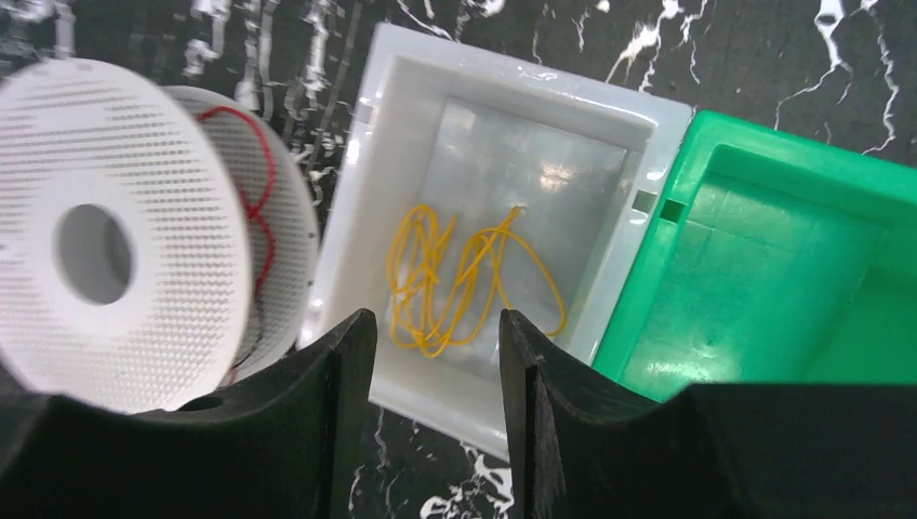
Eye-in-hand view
Of the white bin near 488,134 and the green bin near 769,296, the object with the smaller distance to the gripper's fingertips is the white bin.
From the camera's view, the white perforated spool near 106,150 is located, with respect to the hand, on the left.
Vertical direction of the white perforated spool near 106,150 from the green bin near 769,296 in the frame: up
